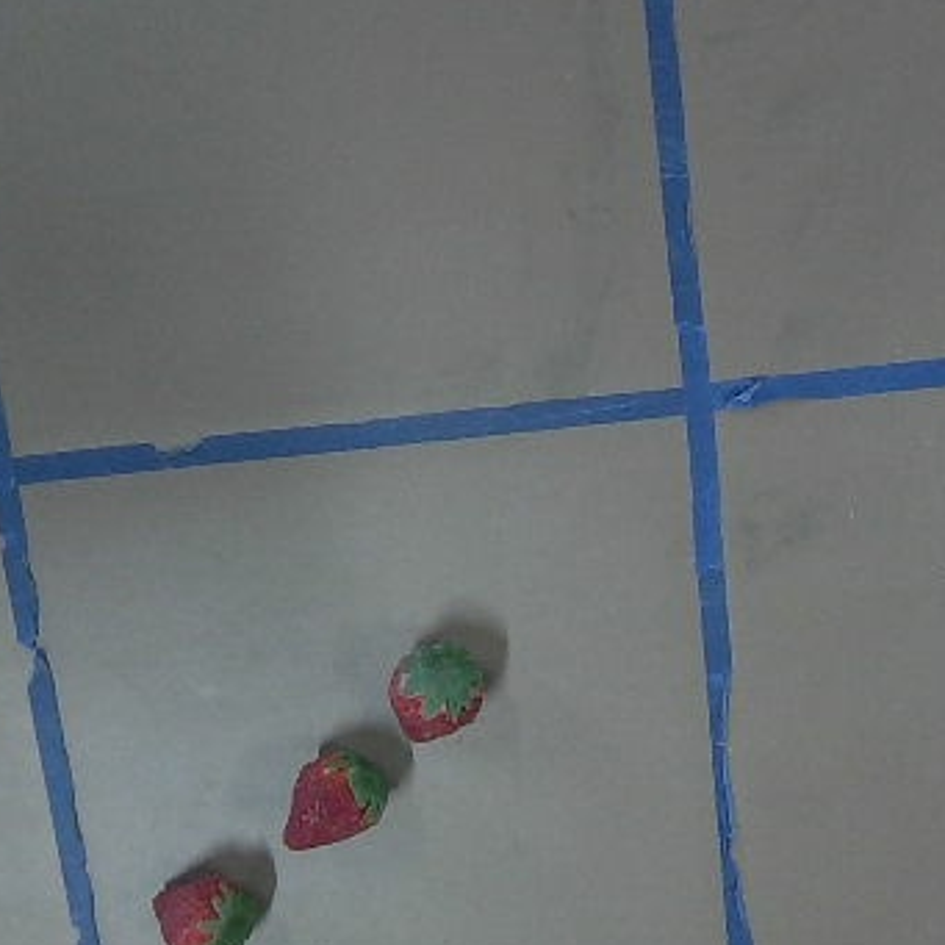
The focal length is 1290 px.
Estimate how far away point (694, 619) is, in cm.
46.5
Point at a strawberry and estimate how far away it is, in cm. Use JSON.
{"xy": [433, 691], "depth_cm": 44.6}
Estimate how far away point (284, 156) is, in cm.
43.1
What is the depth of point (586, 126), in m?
0.433
